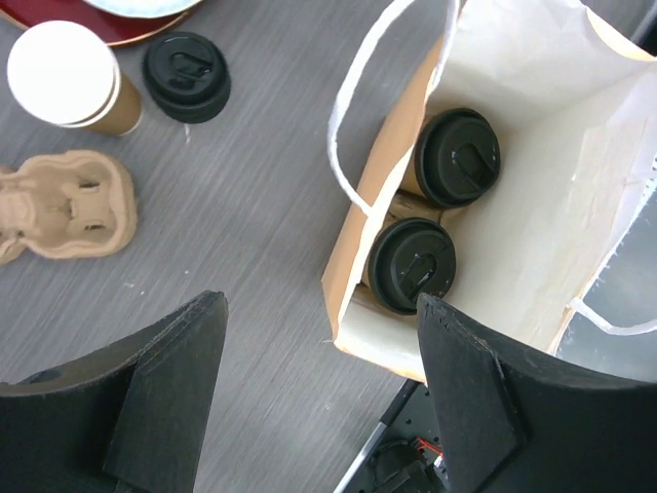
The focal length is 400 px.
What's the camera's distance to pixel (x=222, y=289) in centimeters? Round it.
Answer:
47
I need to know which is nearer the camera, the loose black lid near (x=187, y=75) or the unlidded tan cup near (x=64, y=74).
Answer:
unlidded tan cup
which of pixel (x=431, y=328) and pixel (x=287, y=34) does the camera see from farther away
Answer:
pixel (x=287, y=34)
